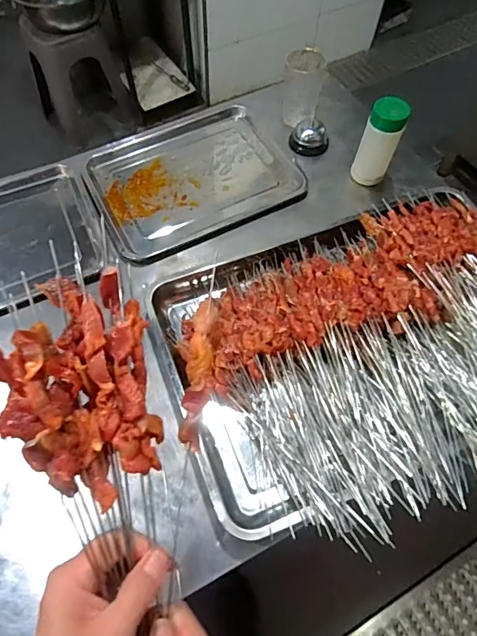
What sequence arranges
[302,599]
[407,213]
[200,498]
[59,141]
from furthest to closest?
[59,141], [302,599], [407,213], [200,498]

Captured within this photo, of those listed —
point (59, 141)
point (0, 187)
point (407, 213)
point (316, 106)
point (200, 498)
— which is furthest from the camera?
point (59, 141)

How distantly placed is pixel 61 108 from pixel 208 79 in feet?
2.246

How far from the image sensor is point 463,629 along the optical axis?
3.896 feet

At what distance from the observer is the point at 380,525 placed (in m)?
0.541

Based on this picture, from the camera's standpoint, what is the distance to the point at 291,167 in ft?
2.852

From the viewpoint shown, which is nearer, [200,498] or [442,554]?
[200,498]

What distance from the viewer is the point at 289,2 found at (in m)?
1.812

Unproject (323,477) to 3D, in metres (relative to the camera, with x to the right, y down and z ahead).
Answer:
(0.108, 0.205, 0.584)

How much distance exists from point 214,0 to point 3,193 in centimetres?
137.6

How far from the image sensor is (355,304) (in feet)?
2.171

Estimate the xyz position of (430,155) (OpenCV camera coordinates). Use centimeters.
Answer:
(84.6, -71.9, 194.6)

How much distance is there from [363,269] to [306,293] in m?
0.097

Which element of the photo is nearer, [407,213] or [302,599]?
[407,213]

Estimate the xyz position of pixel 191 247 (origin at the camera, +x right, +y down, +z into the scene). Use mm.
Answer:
(-84, -124, 764)

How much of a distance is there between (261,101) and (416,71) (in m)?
1.358

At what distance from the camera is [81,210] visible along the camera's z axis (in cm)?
79.6

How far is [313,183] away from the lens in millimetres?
842

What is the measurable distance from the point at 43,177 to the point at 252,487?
2.247 feet

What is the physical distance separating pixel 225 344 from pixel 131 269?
0.701ft

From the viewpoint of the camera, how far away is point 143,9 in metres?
2.108

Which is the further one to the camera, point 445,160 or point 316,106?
point 445,160

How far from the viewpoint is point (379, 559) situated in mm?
1257
